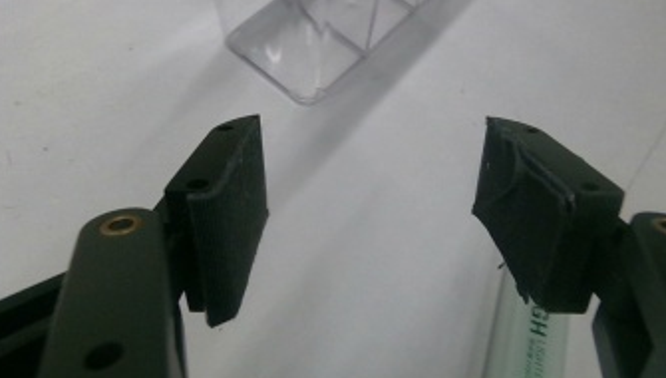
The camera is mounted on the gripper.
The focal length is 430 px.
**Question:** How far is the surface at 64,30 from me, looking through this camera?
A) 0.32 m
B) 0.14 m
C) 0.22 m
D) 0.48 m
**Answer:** C

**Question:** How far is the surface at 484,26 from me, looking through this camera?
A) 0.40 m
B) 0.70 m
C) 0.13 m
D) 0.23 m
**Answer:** D

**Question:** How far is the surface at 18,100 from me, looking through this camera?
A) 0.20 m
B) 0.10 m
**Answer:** A

